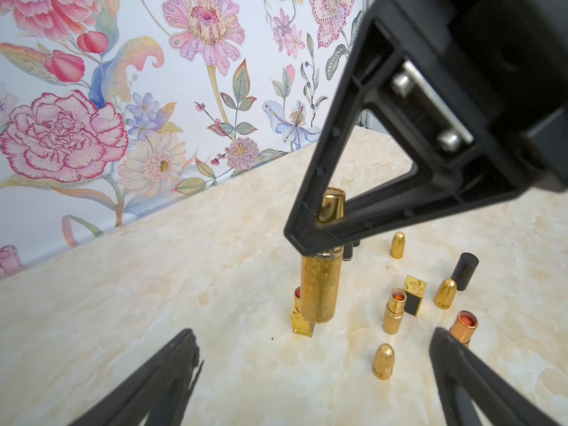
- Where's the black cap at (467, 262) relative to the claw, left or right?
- Confirmed: right.
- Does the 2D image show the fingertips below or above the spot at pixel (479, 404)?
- The fingertips appear above the spot at pixel (479, 404) in the 2D image.
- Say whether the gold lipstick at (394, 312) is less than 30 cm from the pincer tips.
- yep
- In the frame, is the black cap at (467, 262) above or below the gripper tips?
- The black cap at (467, 262) appears above the gripper tips in the frame.
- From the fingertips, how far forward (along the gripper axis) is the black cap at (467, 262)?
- Estimated 17.1 cm.
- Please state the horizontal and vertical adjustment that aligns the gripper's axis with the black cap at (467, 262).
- Go 18.9 cm right and 10.2 cm down.
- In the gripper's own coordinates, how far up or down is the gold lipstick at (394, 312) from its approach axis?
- Move 12.2 cm down.
